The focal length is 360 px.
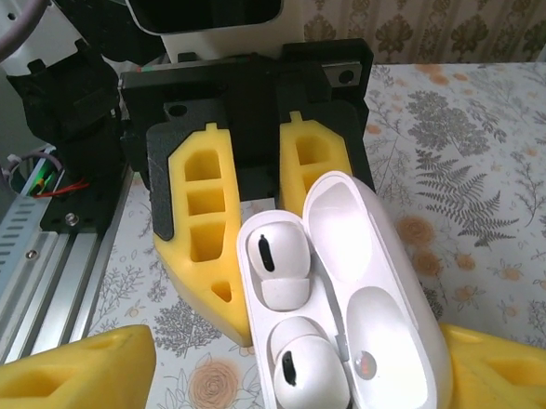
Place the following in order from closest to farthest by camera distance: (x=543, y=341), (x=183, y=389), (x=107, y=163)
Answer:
(x=183, y=389) < (x=543, y=341) < (x=107, y=163)

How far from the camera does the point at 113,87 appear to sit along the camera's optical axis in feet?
1.209

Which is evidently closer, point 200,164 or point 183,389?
point 200,164

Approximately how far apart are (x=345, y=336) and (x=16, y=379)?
6.5 cm

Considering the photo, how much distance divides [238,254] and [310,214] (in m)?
0.022

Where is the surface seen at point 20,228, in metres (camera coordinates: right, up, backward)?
(-0.274, -0.026, -0.394)

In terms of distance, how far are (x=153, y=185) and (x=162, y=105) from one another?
0.131 ft

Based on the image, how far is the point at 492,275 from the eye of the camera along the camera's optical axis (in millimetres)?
352

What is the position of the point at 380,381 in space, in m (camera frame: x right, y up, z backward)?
(0.022, -0.036, -0.073)

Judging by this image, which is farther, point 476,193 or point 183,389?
point 476,193

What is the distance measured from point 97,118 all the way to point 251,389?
0.299 metres

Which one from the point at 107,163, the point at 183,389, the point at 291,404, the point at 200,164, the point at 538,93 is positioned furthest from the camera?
the point at 538,93

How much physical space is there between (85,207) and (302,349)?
389 mm

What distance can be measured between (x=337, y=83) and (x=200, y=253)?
8.6 cm

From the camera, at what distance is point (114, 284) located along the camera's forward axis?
349mm

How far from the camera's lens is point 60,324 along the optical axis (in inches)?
12.74

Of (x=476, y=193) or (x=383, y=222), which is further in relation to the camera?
(x=476, y=193)

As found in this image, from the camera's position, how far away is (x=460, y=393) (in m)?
0.069

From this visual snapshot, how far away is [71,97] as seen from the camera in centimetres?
33.8

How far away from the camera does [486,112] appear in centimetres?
53.1

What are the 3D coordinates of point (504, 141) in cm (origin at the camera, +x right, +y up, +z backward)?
(31.6, 8.6, -48.6)

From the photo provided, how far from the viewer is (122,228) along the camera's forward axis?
394 millimetres

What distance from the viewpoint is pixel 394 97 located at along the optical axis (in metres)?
0.558
